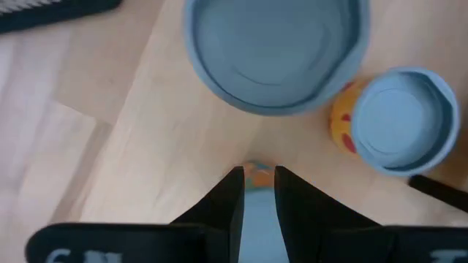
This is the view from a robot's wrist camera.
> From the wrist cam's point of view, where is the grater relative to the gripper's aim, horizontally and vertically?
Translate 14.6 centimetres left and 7.6 centimetres up.
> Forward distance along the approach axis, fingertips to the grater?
Still 7.1 centimetres.
